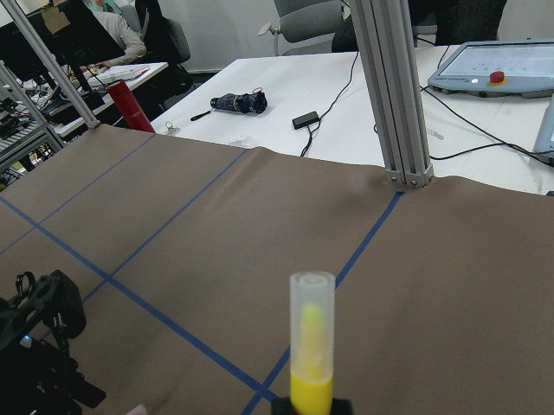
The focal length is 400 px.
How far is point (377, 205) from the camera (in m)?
0.619
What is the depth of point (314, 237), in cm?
61.7
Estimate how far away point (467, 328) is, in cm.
43.0
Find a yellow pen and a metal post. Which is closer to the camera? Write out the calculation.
Yellow pen: pixel (312, 289), depth ≈ 13.7 cm
Metal post: pixel (382, 21), depth ≈ 47.4 cm
Compare the depths: 13.7 < 47.4
Closer to the camera: yellow pen
